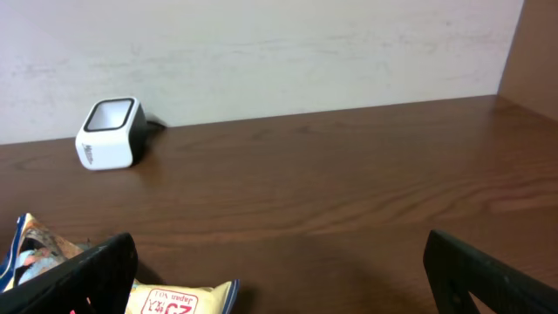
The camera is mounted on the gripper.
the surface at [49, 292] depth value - 6 centimetres
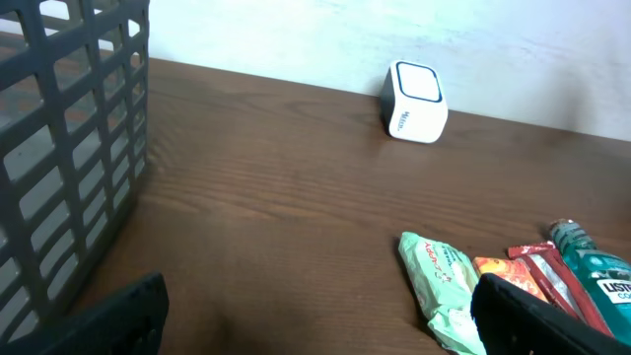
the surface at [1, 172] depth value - 12 centimetres
